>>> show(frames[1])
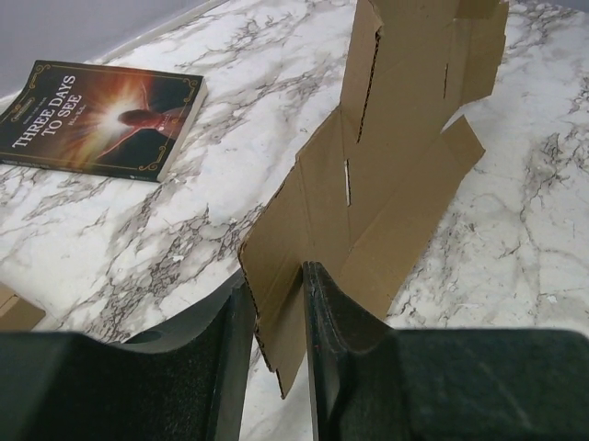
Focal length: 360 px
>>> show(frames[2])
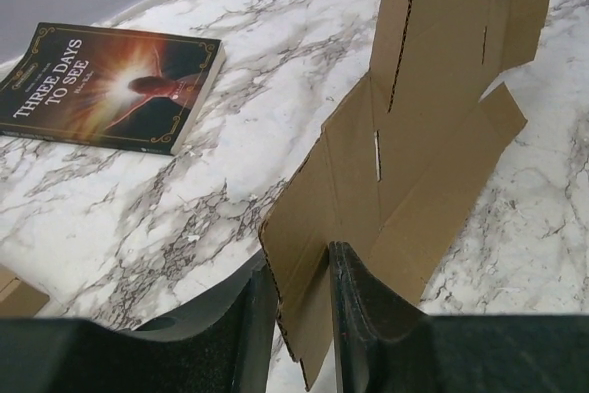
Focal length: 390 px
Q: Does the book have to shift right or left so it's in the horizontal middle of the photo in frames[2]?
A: right
